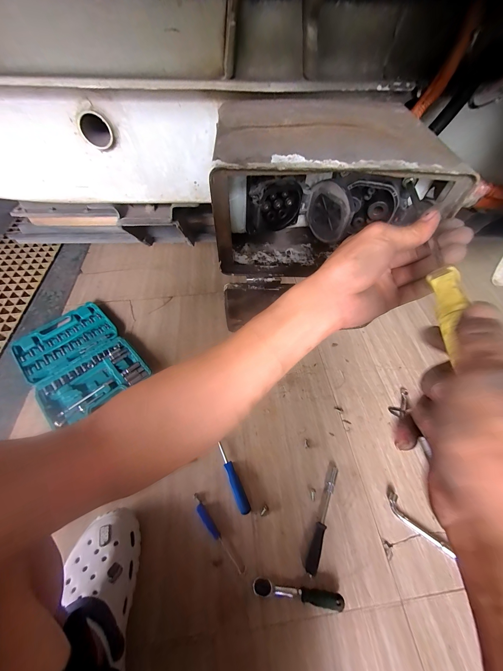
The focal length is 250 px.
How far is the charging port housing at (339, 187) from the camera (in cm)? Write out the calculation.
Edges: (208, 182), (479, 182)
Real size across the view ≈ 33.9 cm
Size in the image = 479 - 208 = 271 px
Distance from the camera = focal length * real size / size in the image = 250 * 33.9 / 271 = 31.3 cm
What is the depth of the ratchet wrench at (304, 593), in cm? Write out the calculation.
Edges: (252, 585), (344, 603)
Real size across the view ≈ 16.3 cm
Size in the image = sqrt((344 - 252)^2 + (603 - 585)^2) = 94 px
Distance from the camera = focal length * real size / size in the image = 250 * 16.3 / 94 = 43.4 cm
